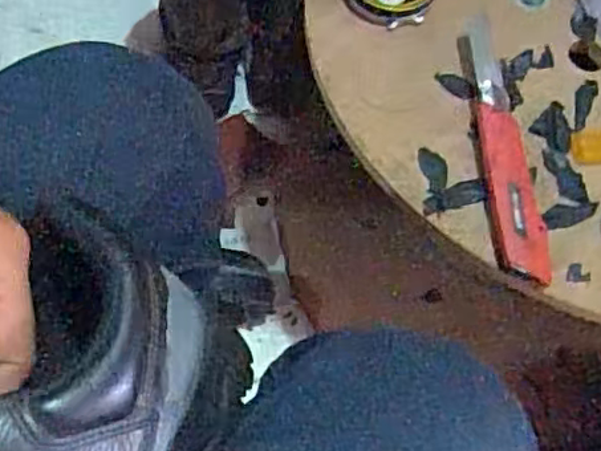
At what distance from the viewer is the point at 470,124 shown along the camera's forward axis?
57.0 cm

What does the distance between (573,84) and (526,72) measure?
0.116 feet

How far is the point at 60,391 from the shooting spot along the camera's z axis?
25.3cm

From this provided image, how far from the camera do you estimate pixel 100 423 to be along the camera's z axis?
10.16 inches

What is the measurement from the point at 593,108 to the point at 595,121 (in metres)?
0.01

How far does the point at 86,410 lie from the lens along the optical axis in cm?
25.7

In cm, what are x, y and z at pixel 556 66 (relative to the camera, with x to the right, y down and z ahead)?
(19.1, -11.9, 60.4)

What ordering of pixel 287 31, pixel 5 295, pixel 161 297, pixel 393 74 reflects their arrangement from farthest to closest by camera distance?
1. pixel 287 31
2. pixel 393 74
3. pixel 161 297
4. pixel 5 295

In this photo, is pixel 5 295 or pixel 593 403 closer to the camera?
pixel 5 295

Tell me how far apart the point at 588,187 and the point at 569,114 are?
0.197ft

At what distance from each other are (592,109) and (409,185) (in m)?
0.15

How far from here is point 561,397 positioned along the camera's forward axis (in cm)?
74.0

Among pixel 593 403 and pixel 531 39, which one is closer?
pixel 531 39

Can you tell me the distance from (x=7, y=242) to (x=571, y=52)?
19.13 inches

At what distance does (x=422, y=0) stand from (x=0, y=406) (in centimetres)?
47.5

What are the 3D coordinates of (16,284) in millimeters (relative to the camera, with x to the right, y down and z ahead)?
(-103, 21, 269)

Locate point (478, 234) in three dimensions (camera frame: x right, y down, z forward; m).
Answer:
(0.118, 0.006, 0.530)

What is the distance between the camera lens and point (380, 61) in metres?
0.59

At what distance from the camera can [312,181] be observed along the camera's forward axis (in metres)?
0.57

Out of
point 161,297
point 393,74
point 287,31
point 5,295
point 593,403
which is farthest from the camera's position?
point 287,31

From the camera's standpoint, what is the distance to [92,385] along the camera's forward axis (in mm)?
261

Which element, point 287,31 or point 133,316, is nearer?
point 133,316

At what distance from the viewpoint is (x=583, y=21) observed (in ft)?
2.07
